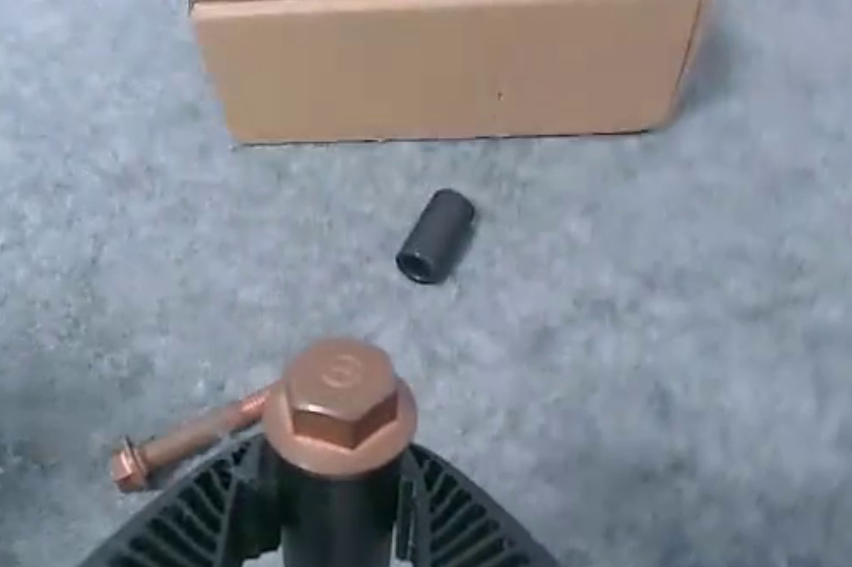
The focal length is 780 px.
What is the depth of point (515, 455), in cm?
25.9
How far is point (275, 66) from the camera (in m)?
0.309
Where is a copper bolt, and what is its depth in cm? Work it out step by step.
Pixel: (135, 460)
Endpoints: (113, 476), (265, 387)
Span in pixels = √((265 − 113)² + (476 − 387)²) = 176 px
Real span ≈ 5.7 cm
Depth = focal length × real span ÷ span in pixels = 780 × 5.7 ÷ 176 = 25.3 cm
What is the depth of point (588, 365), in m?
0.273
